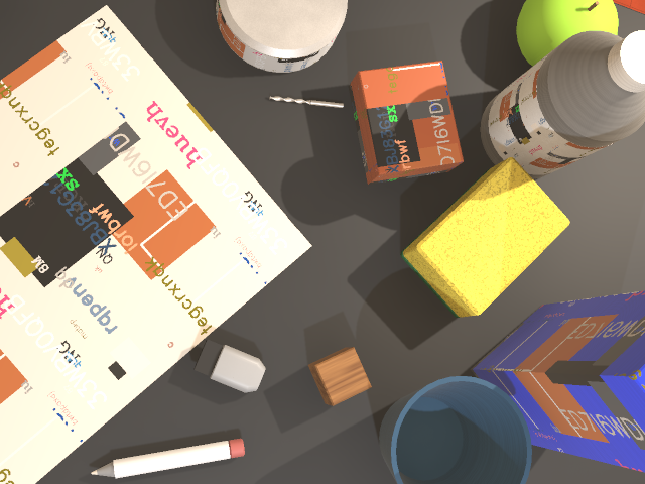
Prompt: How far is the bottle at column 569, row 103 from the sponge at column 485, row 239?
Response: 103 millimetres.

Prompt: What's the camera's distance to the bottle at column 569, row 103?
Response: 463 millimetres.

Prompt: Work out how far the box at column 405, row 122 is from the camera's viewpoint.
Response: 529 millimetres.

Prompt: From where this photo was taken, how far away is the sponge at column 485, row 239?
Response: 520 millimetres.

